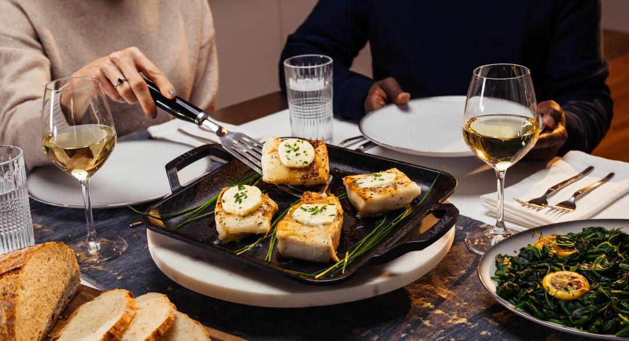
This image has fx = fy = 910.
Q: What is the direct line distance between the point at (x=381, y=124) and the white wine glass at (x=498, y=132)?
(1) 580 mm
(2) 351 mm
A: 2
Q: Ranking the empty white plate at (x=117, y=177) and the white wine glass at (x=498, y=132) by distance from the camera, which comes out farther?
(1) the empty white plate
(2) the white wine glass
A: 1
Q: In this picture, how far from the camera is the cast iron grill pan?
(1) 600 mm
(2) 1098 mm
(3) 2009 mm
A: 2
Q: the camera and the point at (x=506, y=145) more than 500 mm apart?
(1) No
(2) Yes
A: 2
